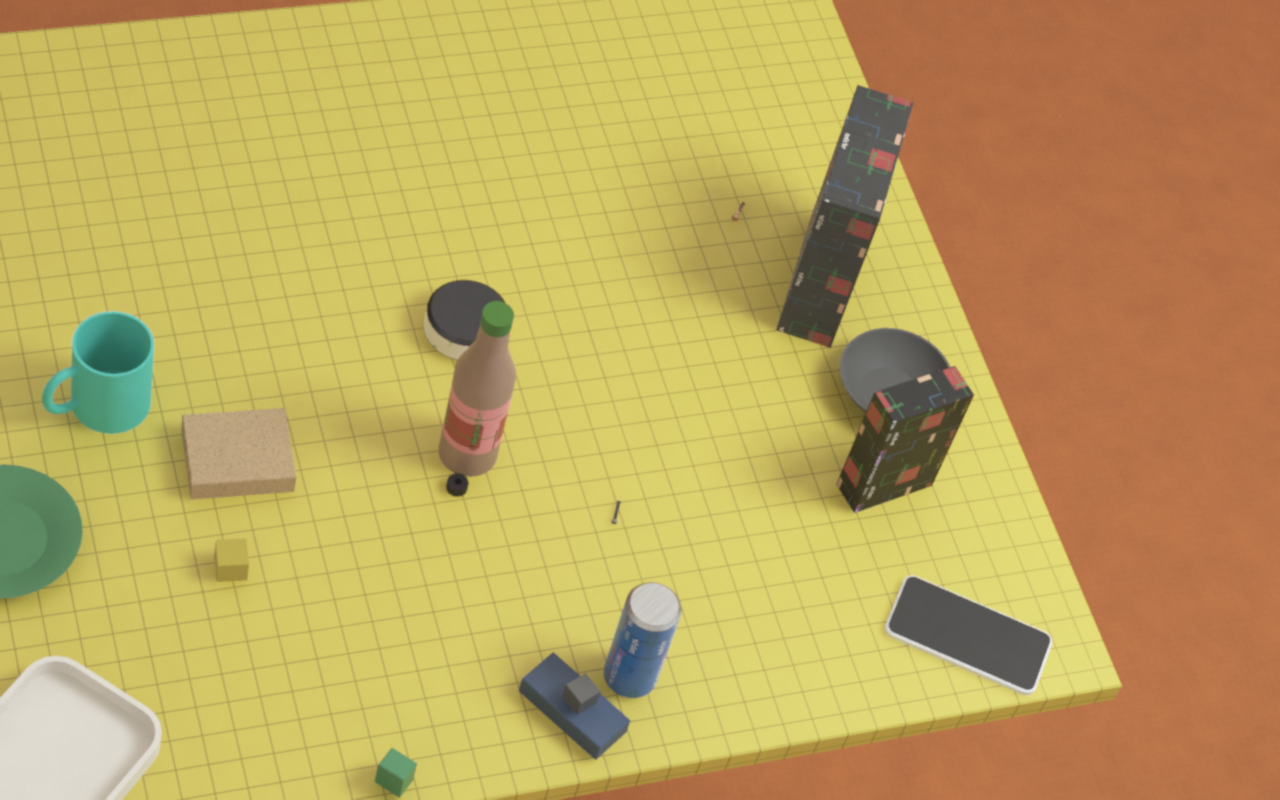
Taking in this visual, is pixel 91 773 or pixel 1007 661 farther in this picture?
pixel 1007 661

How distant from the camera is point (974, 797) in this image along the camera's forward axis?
366.9cm

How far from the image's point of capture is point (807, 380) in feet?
9.69

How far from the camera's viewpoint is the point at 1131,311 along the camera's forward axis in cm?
420.0

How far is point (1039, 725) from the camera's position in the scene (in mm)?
3751

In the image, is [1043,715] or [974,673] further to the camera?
[1043,715]

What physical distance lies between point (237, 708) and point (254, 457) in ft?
0.87

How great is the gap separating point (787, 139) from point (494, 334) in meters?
0.63

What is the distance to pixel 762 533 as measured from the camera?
2.83m

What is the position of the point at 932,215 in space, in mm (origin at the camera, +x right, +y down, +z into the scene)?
(440, -278, 4242)

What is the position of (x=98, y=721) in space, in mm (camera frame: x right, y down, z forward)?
(-495, 294, 2579)

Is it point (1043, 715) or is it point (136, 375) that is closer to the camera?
point (136, 375)

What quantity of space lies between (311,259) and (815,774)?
1.11 m

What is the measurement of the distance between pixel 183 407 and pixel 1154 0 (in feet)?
7.58

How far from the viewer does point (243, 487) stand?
273.8 centimetres

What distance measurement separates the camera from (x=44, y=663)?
2.58 meters

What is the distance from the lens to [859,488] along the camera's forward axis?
2.84 m
